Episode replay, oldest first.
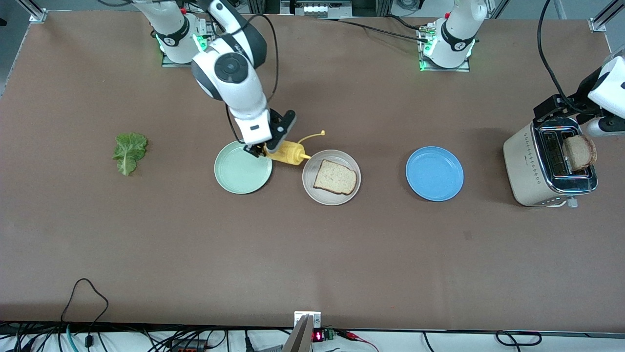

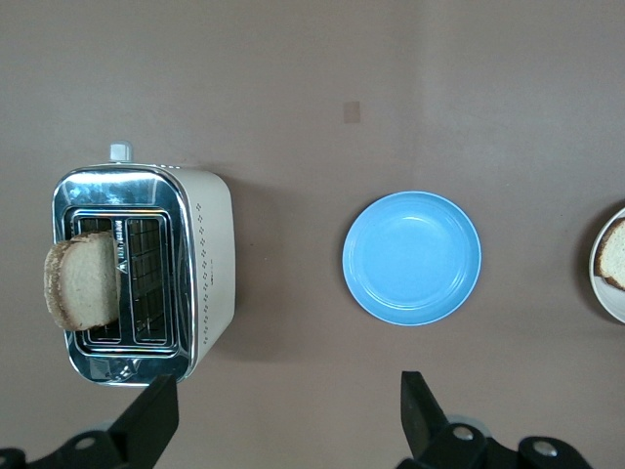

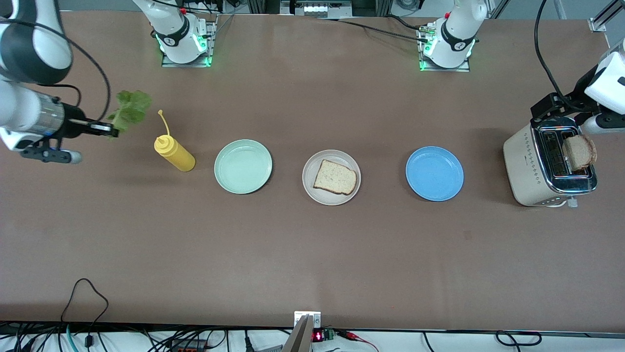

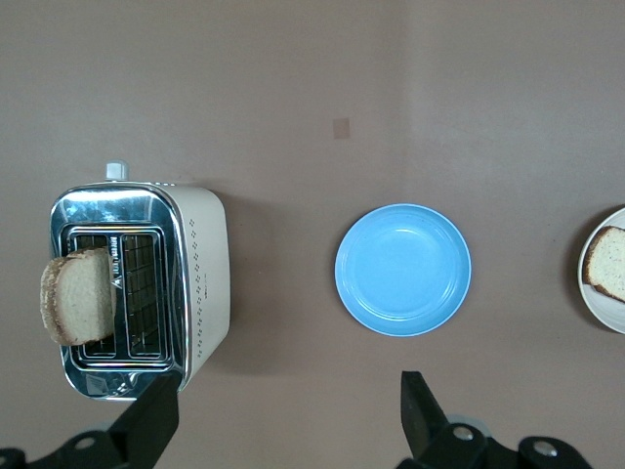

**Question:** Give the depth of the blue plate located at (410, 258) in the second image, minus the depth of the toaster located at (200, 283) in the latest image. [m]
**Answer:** 0.110 metres

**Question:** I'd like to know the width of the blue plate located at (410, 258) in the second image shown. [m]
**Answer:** 0.200 metres

